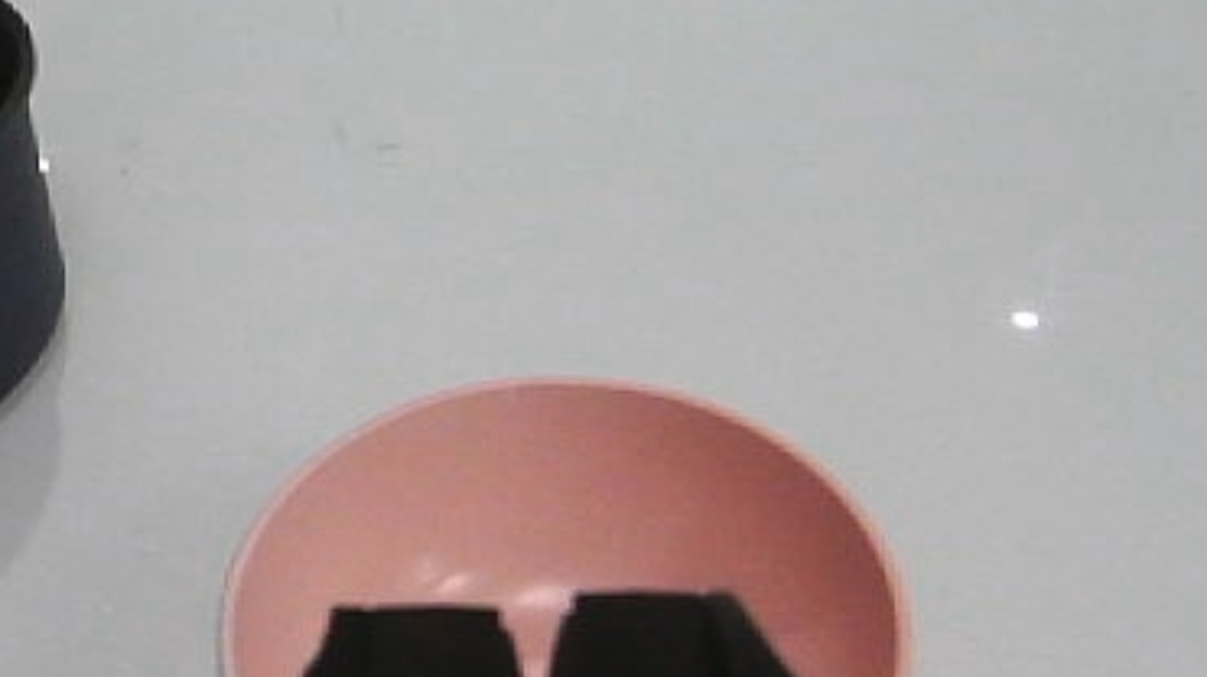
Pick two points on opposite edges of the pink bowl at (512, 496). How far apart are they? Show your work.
Physical span ~ 13.3 cm
Edges: (232, 570), (892, 566)
Span in pixels = sqrt((892 - 232)**2 + (570 - 566)**2) = 660 px
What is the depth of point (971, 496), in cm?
41.6
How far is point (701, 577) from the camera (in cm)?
36.4
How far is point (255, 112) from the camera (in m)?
0.578
